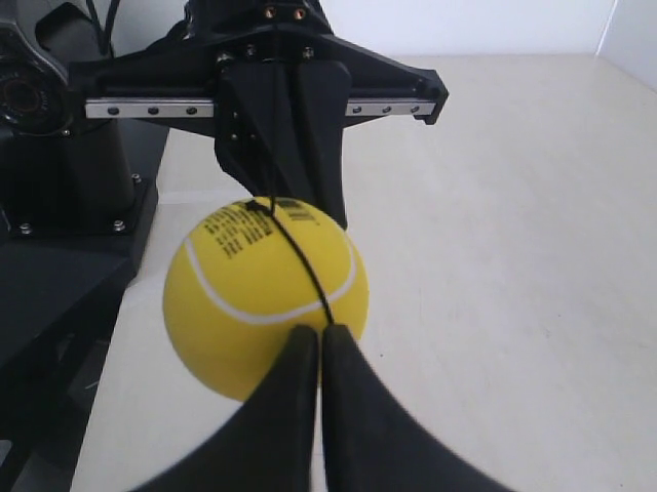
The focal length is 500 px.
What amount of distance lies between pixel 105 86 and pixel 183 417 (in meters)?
0.208

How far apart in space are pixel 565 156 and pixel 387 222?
0.269 meters

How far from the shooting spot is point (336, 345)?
102 millimetres

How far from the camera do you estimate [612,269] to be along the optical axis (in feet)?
1.453

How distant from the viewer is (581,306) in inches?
15.86

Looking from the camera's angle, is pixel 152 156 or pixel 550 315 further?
pixel 152 156

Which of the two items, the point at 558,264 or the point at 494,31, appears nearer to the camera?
the point at 558,264

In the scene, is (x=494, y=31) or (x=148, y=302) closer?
(x=148, y=302)

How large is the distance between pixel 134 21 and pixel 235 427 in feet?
2.689

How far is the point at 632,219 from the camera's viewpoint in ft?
1.658

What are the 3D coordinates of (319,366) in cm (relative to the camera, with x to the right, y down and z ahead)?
(-0.1, 2.7, 9.8)

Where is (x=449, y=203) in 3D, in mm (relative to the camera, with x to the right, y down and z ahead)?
(124, -21, 513)

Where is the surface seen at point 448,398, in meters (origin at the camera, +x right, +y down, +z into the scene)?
(0.078, 0.113, 0.330)

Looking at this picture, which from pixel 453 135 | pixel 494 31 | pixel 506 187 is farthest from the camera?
pixel 494 31

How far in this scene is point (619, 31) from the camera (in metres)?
0.852

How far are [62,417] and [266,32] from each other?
300 mm

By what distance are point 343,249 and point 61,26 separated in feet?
1.074

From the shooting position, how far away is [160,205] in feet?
1.597

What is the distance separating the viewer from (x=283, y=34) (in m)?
0.195

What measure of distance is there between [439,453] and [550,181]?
21.42 inches

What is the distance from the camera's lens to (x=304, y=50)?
19.9 cm

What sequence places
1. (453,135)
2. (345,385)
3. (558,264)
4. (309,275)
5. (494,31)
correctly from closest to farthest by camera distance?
(345,385), (309,275), (558,264), (453,135), (494,31)

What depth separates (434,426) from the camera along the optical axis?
0.313 m
